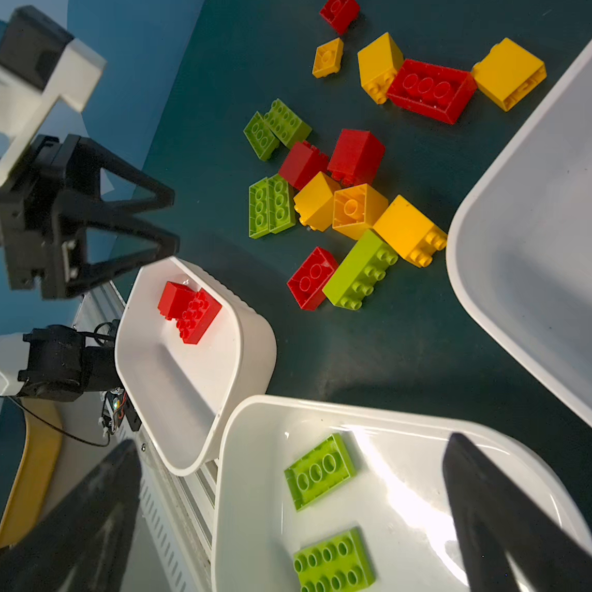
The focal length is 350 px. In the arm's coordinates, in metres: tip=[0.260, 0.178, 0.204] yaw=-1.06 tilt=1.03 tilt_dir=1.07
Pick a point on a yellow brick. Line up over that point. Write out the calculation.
Yellow brick: at (380, 58)
Spot straight below the gripper: (472, 416)
Gap right in the image ≈ -0.019 m
Gap up in the image ≈ 0.279 m
Image right, in the arm's axes = (cos(yaw), sin(yaw)) = (cos(-1.06), sin(-1.06)) = (0.489, -0.872)
Image up, in the arm's axes = (-sin(yaw), cos(yaw)) = (0.872, 0.489)
Move = gap right × image right + gap up × image up = -0.019 × (0.489, -0.872) + 0.279 × (0.872, 0.489) = (0.234, 0.153) m
New position = tip + move = (0.260, 0.178) + (0.234, 0.153) = (0.494, 0.331) m
Length of the move = √(0.234² + 0.153²) = 0.280 m
Lined up before moving (within 0.02 m)? 0.280 ≥ 0.02, so no
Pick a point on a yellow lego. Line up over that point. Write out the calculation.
Yellow lego: at (511, 71)
Spot straight below the gripper: (472, 416)
Gap right in the image ≈ 0.068 m
Gap up in the image ≈ 0.216 m
Image right, in the arm's axes = (cos(yaw), sin(yaw)) = (cos(-1.06), sin(-1.06)) = (0.489, -0.872)
Image up, in the arm's axes = (-sin(yaw), cos(yaw)) = (0.872, 0.489)
Move = gap right × image right + gap up × image up = 0.068 × (0.489, -0.872) + 0.216 × (0.872, 0.489) = (0.222, 0.046) m
New position = tip + move = (0.260, 0.178) + (0.222, 0.046) = (0.482, 0.224) m
Length of the move = √(0.222² + 0.046²) = 0.227 m
Lined up before moving (within 0.02 m)? 0.227 ≥ 0.02, so no
